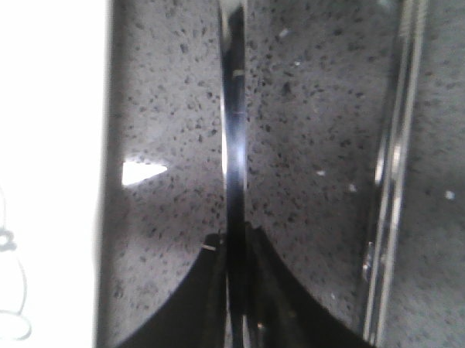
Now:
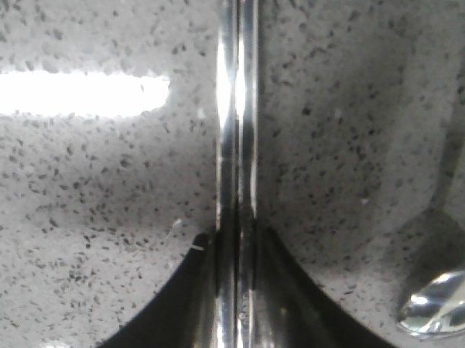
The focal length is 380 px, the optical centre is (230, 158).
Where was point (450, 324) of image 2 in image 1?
out of view
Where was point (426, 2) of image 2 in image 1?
out of view
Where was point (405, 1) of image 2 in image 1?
out of view
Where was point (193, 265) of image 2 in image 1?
on the gripper
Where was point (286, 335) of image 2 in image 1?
on the gripper
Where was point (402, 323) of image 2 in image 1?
out of view
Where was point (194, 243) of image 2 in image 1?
on the gripper
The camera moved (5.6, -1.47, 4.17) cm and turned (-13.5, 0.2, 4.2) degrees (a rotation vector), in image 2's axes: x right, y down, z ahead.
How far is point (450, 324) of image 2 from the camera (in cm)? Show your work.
Match in image 1: out of view, so can't triangulate
Depth: about 13.8 cm
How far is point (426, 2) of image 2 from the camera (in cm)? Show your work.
Match in image 1: out of view, so can't triangulate
Depth: about 9.9 cm
